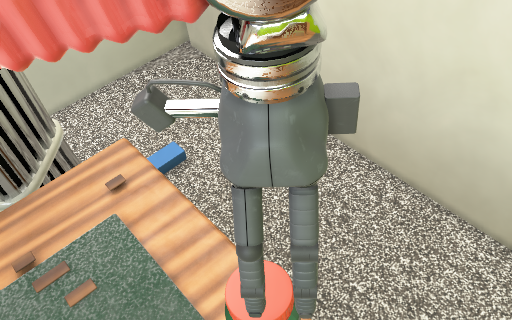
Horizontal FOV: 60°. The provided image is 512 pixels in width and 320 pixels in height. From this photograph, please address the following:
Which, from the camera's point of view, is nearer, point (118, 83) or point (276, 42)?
point (276, 42)

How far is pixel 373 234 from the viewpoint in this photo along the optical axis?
4.699ft

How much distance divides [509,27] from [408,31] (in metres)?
0.266

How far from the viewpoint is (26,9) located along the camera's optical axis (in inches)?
7.21

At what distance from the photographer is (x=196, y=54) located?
2.216 meters

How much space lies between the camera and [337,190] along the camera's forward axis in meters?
1.565

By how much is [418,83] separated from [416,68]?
4.8cm

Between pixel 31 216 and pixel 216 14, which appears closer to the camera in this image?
pixel 31 216

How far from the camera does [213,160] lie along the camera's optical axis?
1.720 meters

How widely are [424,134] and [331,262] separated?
491 millimetres

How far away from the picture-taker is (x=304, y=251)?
0.284 m

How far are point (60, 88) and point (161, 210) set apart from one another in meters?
1.537

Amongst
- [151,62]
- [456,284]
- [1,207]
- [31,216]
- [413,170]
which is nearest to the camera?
[31,216]

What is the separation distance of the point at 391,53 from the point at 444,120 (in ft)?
0.808

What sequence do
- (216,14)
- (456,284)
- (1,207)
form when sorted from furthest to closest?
(216,14), (456,284), (1,207)

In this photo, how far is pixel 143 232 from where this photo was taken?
0.654m

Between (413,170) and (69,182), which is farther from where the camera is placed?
(413,170)

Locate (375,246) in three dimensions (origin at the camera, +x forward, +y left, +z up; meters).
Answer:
(1.403, -0.381, -0.276)

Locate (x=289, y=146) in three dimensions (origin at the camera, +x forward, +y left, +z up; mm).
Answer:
(245, -19, 8)

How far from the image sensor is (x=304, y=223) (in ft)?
0.915

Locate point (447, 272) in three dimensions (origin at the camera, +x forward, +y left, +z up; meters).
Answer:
(1.321, -0.576, -0.338)

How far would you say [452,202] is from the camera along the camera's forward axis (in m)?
1.431

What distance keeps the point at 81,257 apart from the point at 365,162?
1214mm
